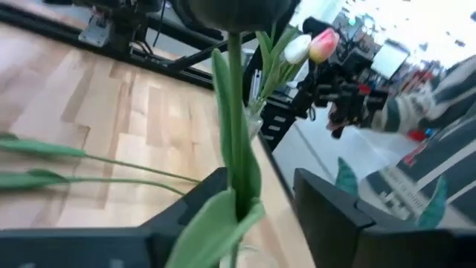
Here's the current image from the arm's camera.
Are the fingers to the left of the stem at pixel (236, 126)?
1: No 2: Yes

1

If the gripper's fingertips can go 2.9 cm, is the leaf at pixel (242, 190) too far away to reach in a straight line?
1: No 2: Yes

1

Given the stem at pixel (236, 126), is the leaf at pixel (242, 190) down or up from it in the picture?
1: up 2: down

2

